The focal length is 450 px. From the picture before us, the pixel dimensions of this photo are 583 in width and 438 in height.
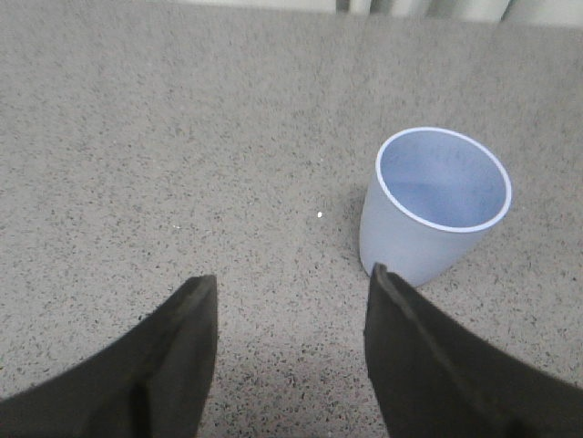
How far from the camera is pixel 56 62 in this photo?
44.5 cm

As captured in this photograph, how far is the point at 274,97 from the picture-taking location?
44.6 centimetres

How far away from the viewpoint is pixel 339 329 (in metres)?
0.310

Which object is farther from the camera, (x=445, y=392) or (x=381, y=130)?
(x=381, y=130)

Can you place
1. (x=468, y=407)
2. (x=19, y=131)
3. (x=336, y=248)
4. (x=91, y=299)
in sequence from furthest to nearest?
(x=19, y=131), (x=336, y=248), (x=91, y=299), (x=468, y=407)

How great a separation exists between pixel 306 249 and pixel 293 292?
37 millimetres

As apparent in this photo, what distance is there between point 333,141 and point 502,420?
1.196 feet

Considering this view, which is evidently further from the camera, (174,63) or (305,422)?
(174,63)

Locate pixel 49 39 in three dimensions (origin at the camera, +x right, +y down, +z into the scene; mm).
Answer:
(-251, -164, 465)

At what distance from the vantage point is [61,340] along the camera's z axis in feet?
0.948

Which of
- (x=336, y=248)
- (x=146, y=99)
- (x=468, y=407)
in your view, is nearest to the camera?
(x=468, y=407)

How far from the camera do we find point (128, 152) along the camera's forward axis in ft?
1.267

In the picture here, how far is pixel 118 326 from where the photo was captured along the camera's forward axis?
0.977 feet

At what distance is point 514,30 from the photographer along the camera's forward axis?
0.559 m

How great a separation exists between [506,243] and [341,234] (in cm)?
13.6

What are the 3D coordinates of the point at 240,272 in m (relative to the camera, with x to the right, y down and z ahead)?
(-0.038, 0.054, 0.329)

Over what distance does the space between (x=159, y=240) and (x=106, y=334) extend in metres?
0.075

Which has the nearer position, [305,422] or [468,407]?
[468,407]

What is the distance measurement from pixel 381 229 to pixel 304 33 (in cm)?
32.2

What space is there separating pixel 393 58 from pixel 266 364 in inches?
14.21

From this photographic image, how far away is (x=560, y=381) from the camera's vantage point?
0.070 m

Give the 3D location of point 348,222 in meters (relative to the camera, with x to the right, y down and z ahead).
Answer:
(0.046, 0.019, 0.365)

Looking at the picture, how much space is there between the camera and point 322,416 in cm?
27.7
